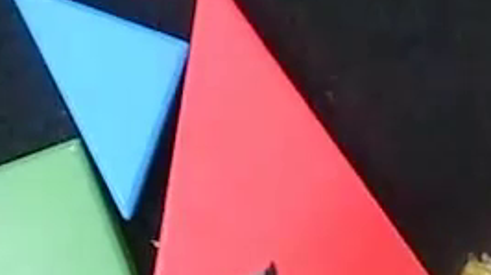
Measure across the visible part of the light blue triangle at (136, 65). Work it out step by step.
Physical size ≈ 2.4 cm
Opposite edges: (66, 101), (185, 41)
Size in pixels = √((185 − 66)² + (101 − 41)²) = 133 px
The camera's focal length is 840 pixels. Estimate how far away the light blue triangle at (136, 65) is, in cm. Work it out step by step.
Distance = focal length × physical size ÷ size in pixels = 840 × 2.4 ÷ 133 = 15.2 cm
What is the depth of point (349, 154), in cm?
16.4
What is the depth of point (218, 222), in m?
0.15
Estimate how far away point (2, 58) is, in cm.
15.8
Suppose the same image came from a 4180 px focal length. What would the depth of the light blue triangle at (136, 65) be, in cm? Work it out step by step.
Distance = focal length × physical size ÷ size in pixels = 4180 × 2.4 ÷ 133 = 75.4 cm
